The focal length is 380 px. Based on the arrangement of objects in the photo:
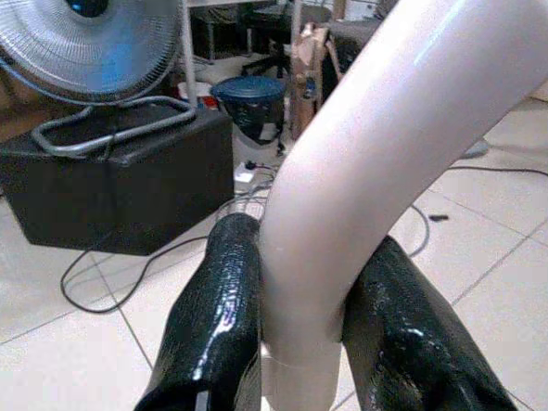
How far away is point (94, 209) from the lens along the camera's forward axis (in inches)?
34.82

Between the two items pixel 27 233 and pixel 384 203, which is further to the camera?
pixel 27 233

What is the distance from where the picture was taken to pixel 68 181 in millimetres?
848

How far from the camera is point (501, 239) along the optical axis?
41.40 inches

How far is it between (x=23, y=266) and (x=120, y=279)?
0.257 m

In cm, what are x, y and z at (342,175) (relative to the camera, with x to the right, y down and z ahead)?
(1.1, -0.5, 6.1)

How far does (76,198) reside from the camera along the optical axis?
872 millimetres

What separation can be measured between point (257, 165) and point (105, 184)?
0.565m

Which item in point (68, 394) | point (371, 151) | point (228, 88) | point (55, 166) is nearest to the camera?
point (371, 151)

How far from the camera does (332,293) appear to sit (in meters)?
0.072

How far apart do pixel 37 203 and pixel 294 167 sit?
101.2cm

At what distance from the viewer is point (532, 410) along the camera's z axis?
68.2 centimetres

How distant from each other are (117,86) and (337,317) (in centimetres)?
89.2

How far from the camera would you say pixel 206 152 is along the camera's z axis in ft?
3.276

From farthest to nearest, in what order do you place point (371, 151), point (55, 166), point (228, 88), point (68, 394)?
point (228, 88)
point (55, 166)
point (68, 394)
point (371, 151)

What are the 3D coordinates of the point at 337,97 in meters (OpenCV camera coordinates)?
(0.011, -0.019, 0.066)

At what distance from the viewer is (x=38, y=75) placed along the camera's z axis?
749 mm

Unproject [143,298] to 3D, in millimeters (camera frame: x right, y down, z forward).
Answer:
(-302, 214, 856)

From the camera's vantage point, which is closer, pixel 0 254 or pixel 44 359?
pixel 44 359

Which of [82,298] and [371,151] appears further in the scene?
[82,298]

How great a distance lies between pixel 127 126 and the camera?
905mm

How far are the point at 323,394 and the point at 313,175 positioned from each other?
0.067m

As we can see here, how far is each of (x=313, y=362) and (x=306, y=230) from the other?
38 millimetres
